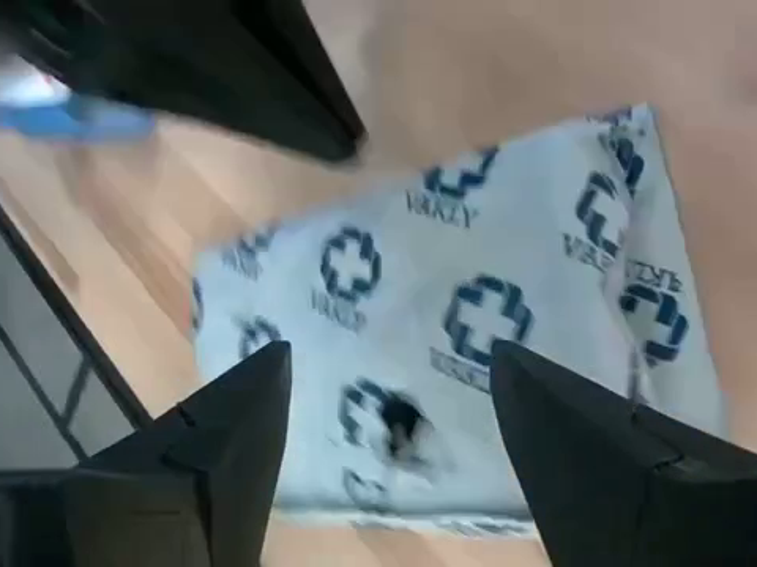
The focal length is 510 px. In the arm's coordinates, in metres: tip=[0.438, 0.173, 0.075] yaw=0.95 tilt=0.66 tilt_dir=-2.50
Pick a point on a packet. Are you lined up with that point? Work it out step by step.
Packet: at (451, 329)
Going straight down, the gripper lands at: (515, 314)
Offset right in the image: about -0.022 m
Offset up in the image: about -0.008 m
Image right, in the arm's axes = (cos(yaw), sin(yaw)) = (cos(0.95), sin(0.95)) = (0.582, 0.813)
Image up, in the arm's axes = (-sin(yaw), cos(yaw)) = (-0.813, 0.582)
Move = offset right * image right + offset up * image up = -0.022 * (0.582, 0.813) + (-0.008) * (-0.813, 0.582) = (-0.006, -0.023) m
Goal = tip + move = (0.438, 0.173) + (-0.006, -0.023) = (0.432, 0.150) m
Length of the move = sqrt((-0.006)^2 + (-0.023)^2) = 0.024 m
Lined up (within 0.02 m)? 0.024 >= 0.02, so no
